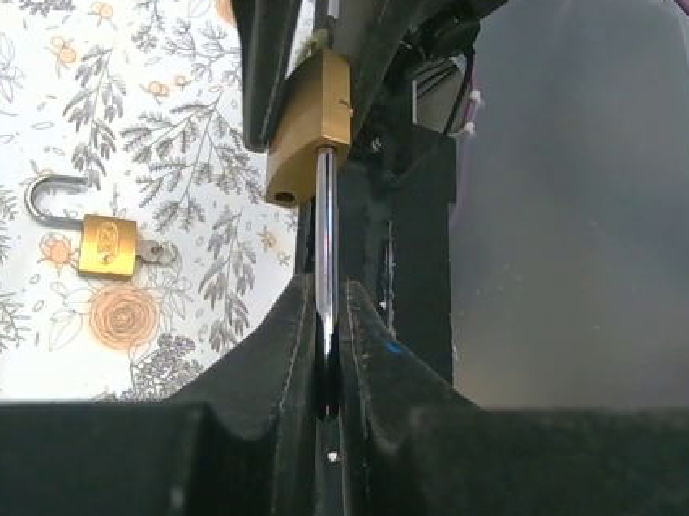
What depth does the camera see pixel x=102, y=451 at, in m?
0.033 m from the camera.
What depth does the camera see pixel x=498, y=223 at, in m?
0.551 m from the camera.
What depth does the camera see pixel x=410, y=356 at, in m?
0.098 m from the camera.
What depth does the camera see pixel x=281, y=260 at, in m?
0.440 m from the camera.
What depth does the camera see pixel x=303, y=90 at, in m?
0.143 m from the camera.
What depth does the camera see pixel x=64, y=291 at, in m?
0.369 m from the camera.
